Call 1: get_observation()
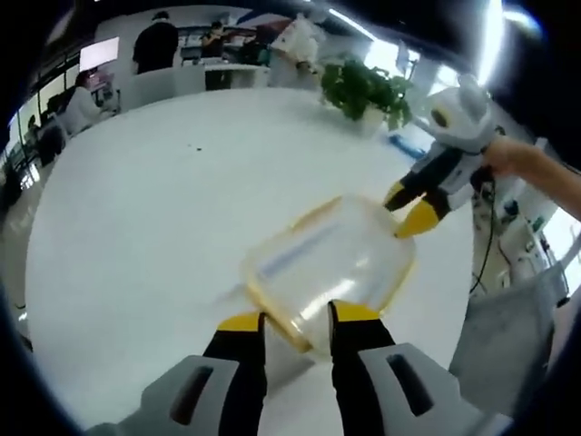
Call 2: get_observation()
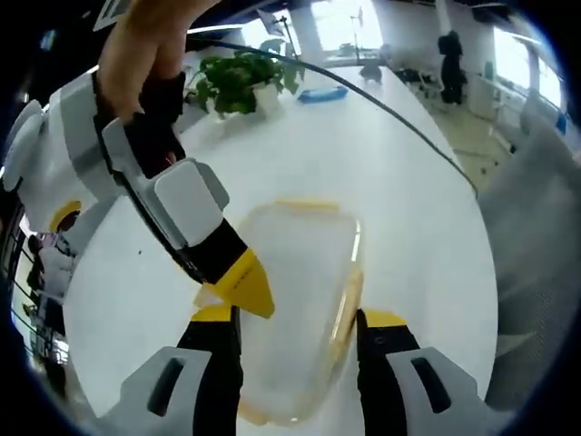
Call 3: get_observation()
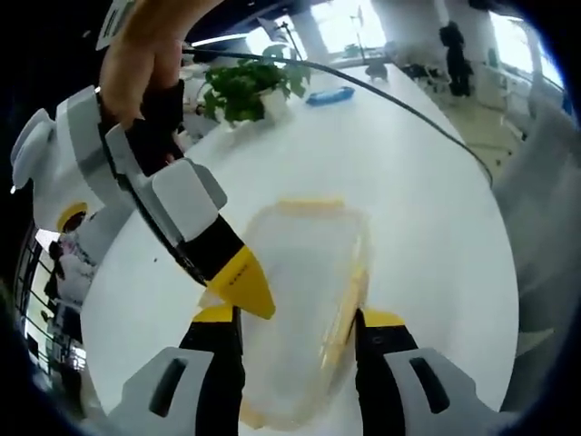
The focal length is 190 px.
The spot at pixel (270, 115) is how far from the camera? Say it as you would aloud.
fifty-six centimetres

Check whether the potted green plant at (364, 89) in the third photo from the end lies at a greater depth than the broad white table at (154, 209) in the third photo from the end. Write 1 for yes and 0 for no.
1

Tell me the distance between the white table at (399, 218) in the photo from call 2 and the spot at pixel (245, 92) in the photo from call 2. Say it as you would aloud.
fifty-four centimetres

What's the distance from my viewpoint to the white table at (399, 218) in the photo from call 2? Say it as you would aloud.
twenty-two centimetres

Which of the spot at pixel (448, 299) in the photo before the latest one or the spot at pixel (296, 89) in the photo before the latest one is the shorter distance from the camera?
the spot at pixel (448, 299) in the photo before the latest one

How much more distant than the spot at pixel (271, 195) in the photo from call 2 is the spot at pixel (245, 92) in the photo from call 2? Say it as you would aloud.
seventeen centimetres

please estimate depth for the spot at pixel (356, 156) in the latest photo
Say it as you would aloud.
thirty-one centimetres

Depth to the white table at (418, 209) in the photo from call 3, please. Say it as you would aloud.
twenty centimetres

